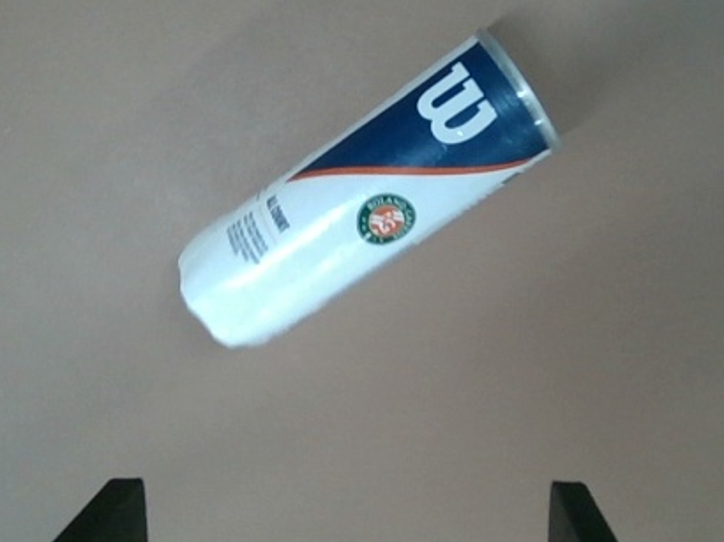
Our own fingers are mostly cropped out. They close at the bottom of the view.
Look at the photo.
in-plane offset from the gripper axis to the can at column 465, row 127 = 46 mm to the right; 111 mm up
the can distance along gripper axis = 178 mm
